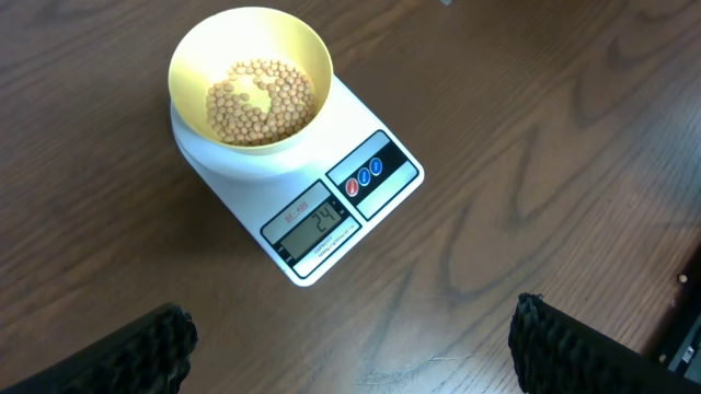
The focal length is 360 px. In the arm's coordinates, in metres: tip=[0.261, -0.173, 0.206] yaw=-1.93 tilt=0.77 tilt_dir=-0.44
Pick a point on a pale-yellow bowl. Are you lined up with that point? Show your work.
Pale-yellow bowl: pixel (246, 33)
Going straight down, the gripper lands at: (331, 315)
Gap right in the image ~ -0.077 m
Gap up in the image ~ 0.218 m
Image right, in the arm's axes = (cos(yaw), sin(yaw)) = (cos(-1.93), sin(-1.93)) = (-0.352, -0.936)
Image up, in the arm's axes = (-sin(yaw), cos(yaw)) = (0.936, -0.352)
Move = gap right * image right + gap up * image up = -0.077 * (-0.352, -0.936) + 0.218 * (0.936, -0.352) = (0.231, -0.005) m
Target = tip + move = (0.261, -0.173) + (0.231, -0.005) = (0.492, -0.178) m
Length of the move = sqrt(0.231**2 + (-0.005)**2) = 0.231 m
Lined up (within 0.02 m)? 0.231 >= 0.02, so no
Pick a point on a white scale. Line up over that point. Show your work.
White scale: pixel (310, 195)
Going straight down, the gripper lands at: (331, 315)
Gap right in the image ~ -0.020 m
Gap up in the image ~ 0.097 m
Image right, in the arm's axes = (cos(yaw), sin(yaw)) = (cos(-1.93), sin(-1.93)) = (-0.352, -0.936)
Image up, in the arm's axes = (-sin(yaw), cos(yaw)) = (0.936, -0.352)
Move = gap right * image right + gap up * image up = -0.020 * (-0.352, -0.936) + 0.097 * (0.936, -0.352) = (0.098, -0.015) m
Target = tip + move = (0.261, -0.173) + (0.098, -0.015) = (0.359, -0.188) m
Length of the move = sqrt(0.098**2 + (-0.015)**2) = 0.099 m
Lined up before the move (within 0.02 m)? 0.099 >= 0.02, so no
